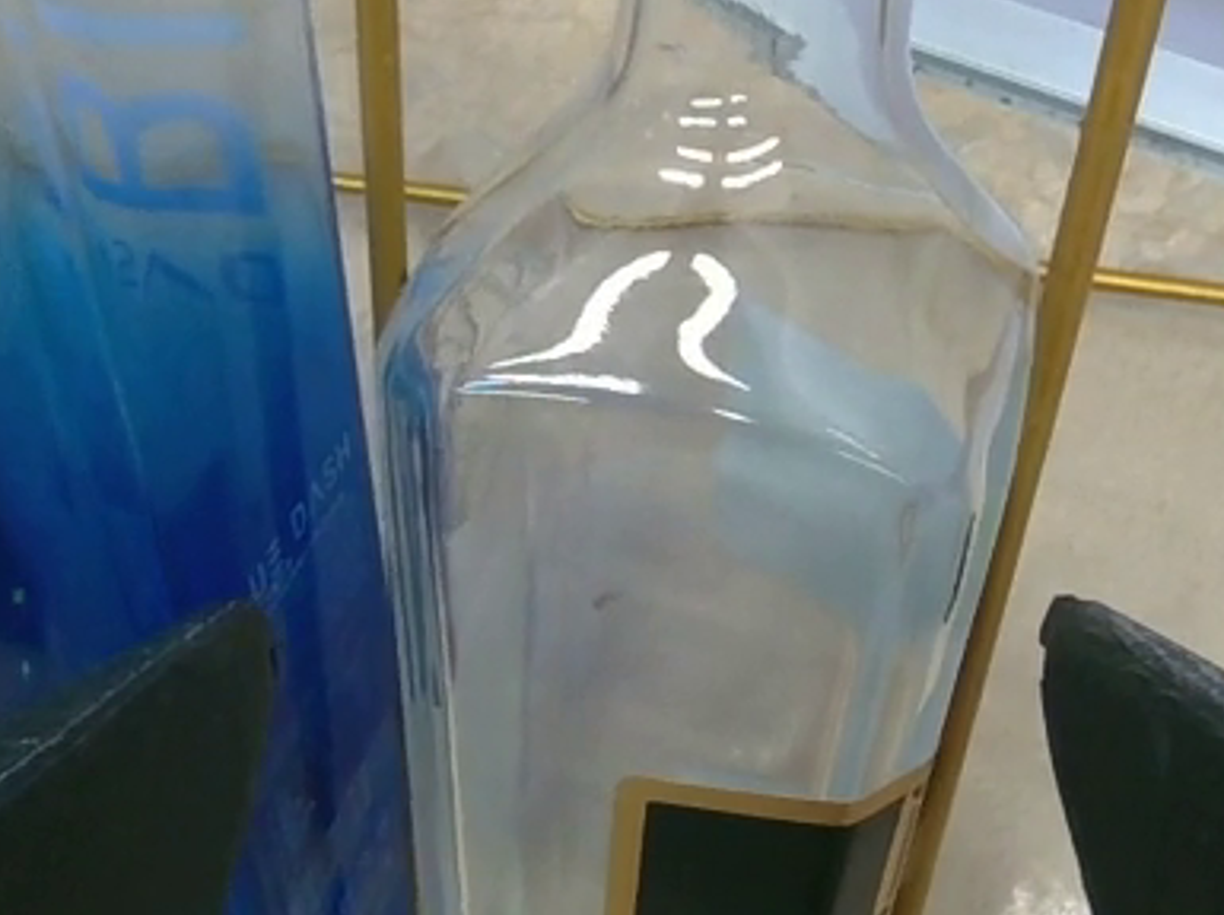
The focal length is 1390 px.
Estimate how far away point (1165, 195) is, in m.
0.311
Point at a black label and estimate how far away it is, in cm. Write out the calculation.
Position in the image: (751, 875)
Edge pixels: (612, 887), (887, 914)
Span in the image = √((887 - 612)² + (914 - 887)²) = 276 px
Actual span ≈ 3.4 cm
Depth = focal length × actual span / span in the image = 1390 × 3.4 / 276 = 17.1 cm
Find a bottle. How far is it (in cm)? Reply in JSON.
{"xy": [707, 335], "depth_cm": 13.4}
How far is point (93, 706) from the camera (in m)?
0.112
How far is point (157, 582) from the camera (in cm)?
16.7
